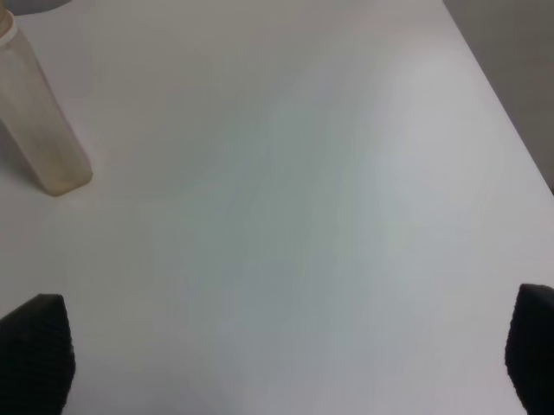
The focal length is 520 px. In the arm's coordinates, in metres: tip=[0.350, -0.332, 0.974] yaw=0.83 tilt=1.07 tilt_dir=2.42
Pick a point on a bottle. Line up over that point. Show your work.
Bottle: pixel (31, 116)
Spot straight below the gripper: below the picture
Gap right in the picture ~ -0.214 m
Gap up in the picture ~ 0.287 m
Picture right, in the arm's axes = (cos(yaw), sin(yaw)) = (cos(0.83), sin(0.83)) = (0.675, 0.738)
Picture up, in the arm's axes = (-sin(yaw), cos(yaw)) = (-0.738, 0.675)
Move = gap right * picture right + gap up * picture up = -0.214 * (0.675, 0.738) + 0.287 * (-0.738, 0.675) = (-0.356, 0.036) m
Goal = tip + move = (0.350, -0.332) + (-0.356, 0.036) = (-0.006, -0.296) m
Distance to move = sqrt((-0.356)**2 + 0.036**2) = 0.358 m
Lined up before moving (within 0.02 m)? 0.358 >= 0.02, so no
